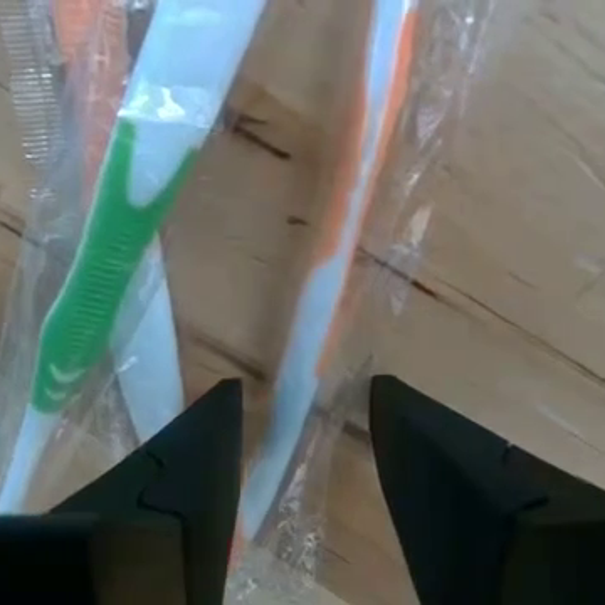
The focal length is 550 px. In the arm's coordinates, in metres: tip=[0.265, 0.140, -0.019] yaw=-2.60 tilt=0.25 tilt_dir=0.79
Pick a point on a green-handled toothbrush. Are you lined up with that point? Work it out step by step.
Green-handled toothbrush: pixel (111, 268)
Where the gripper would land: (317, 394)
Error right in the image ≈ -0.038 m
Error up in the image ≈ 0.026 m
Image right, in the arm's axes = (cos(yaw), sin(yaw)) = (cos(-2.60), sin(-2.60)) = (-0.857, -0.516)
Image up, in the arm's axes = (-sin(yaw), cos(yaw)) = (0.516, -0.857)
Move = error right * image right + error up * image up = -0.038 * (-0.857, -0.516) + 0.026 * (0.516, -0.857) = (0.046, -0.003) m
Goal = tip + move = (0.265, 0.140) + (0.046, -0.003) = (0.311, 0.137) m
Distance to move = sqrt(0.046^2 + (-0.003)^2) = 0.046 m
Lined up (within 0.02 m)? 0.046 >= 0.02, so no
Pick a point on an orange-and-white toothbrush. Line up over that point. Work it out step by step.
Orange-and-white toothbrush: pixel (325, 288)
Where the gripper would land: (317, 394)
Error right in the image ≈ 0.001 m
Error up in the image ≈ 0.027 m
Image right, in the arm's axes = (cos(yaw), sin(yaw)) = (cos(-2.60), sin(-2.60)) = (-0.857, -0.516)
Image up, in the arm's axes = (-sin(yaw), cos(yaw)) = (0.516, -0.857)
Move = error right * image right + error up * image up = 0.001 * (-0.857, -0.516) + 0.027 * (0.516, -0.857) = (0.013, -0.024) m
Goal = tip + move = (0.265, 0.140) + (0.013, -0.024) = (0.278, 0.116) m
Distance to move = sqrt(0.013^2 + (-0.024)^2) = 0.027 m
Already lined up (within 0.02 m)? 0.027 >= 0.02, so no
